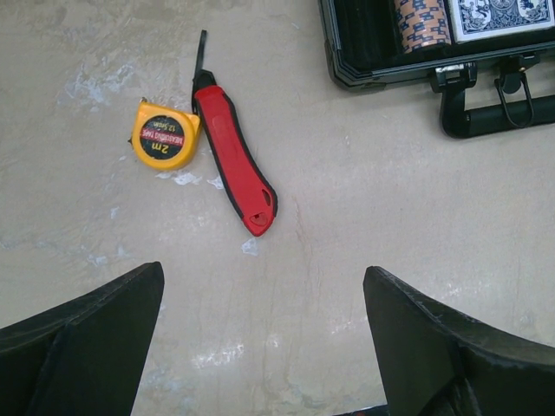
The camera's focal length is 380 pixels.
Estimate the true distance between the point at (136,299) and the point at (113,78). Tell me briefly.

0.301 metres or so.

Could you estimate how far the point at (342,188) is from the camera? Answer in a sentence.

It's roughly 0.359 metres from the lens.

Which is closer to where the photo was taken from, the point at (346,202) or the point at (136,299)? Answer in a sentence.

The point at (136,299) is nearer the lens.

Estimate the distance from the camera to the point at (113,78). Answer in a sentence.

The depth is 0.355 metres.

